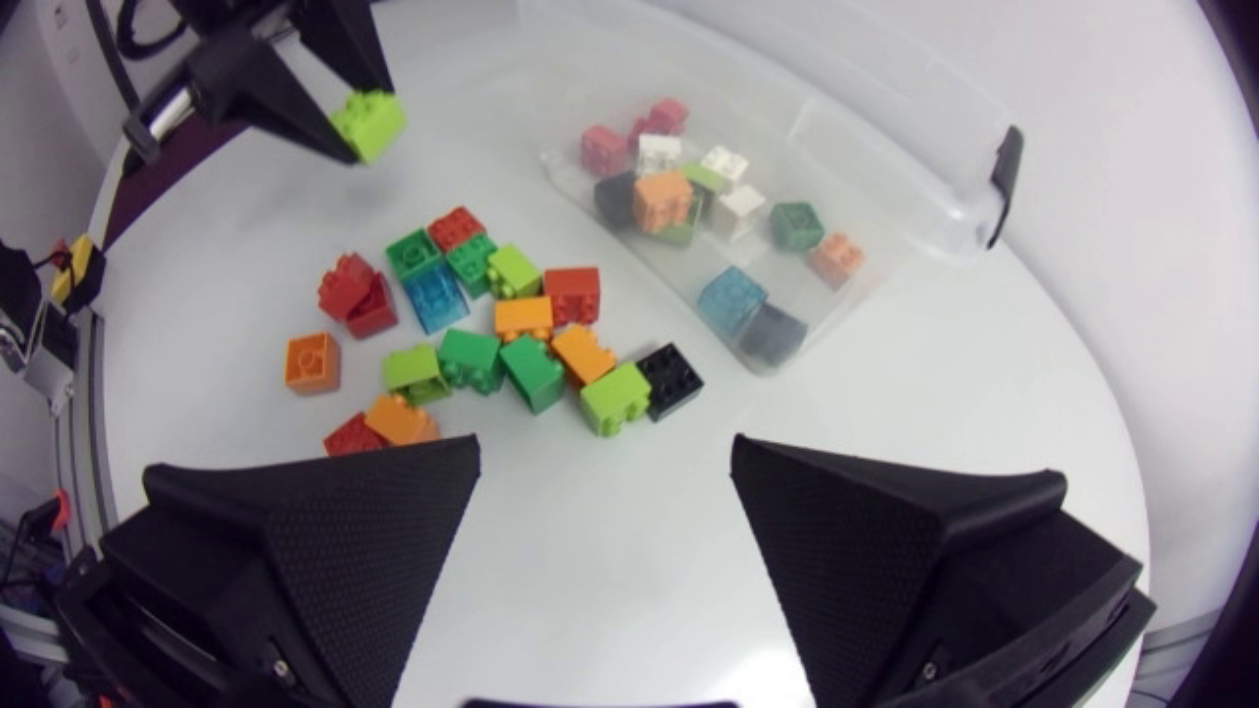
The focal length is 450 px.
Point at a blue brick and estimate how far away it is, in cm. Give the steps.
Pixel: (732, 295)
Edge pixels: (709, 283), (749, 318)
Size in pixels = √((749 − 709)² + (318 − 283)²) = 53 px
Actual size ≈ 3.0 cm
Distance = focal length × actual size ÷ size in pixels = 450 × 3.0 ÷ 53 = 25.5 cm
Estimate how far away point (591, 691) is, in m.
0.173
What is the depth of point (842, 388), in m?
0.266
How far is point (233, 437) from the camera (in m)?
0.217
